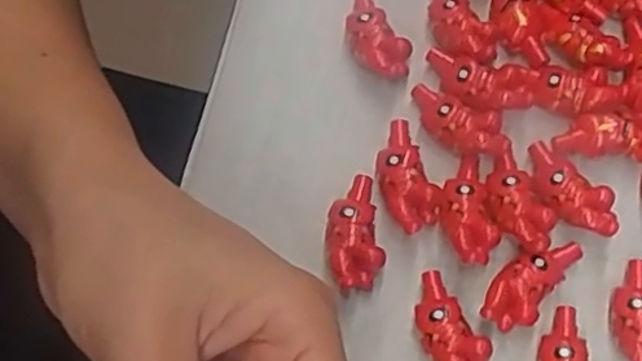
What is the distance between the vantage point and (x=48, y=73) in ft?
0.849

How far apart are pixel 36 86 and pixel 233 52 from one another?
74 millimetres

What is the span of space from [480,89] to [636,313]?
0.309ft

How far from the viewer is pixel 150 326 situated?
188 mm

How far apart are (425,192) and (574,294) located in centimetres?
6.2

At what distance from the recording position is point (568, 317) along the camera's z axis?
252 mm

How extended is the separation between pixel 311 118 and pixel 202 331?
115 mm

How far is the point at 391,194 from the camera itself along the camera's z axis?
0.877ft

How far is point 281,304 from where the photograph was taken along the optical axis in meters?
0.195

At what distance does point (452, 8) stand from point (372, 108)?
48mm

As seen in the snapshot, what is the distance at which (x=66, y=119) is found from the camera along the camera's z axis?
0.785 ft

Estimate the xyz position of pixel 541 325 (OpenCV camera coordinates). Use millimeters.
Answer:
(75, 49, 257)

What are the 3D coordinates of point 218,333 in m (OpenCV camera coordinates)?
(-0.024, 0.037, 0.195)

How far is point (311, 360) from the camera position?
0.190 metres

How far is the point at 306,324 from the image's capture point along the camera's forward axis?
0.635 ft

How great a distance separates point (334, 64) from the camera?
0.298 m

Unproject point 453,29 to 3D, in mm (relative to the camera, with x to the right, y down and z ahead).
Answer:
(50, -56, 285)
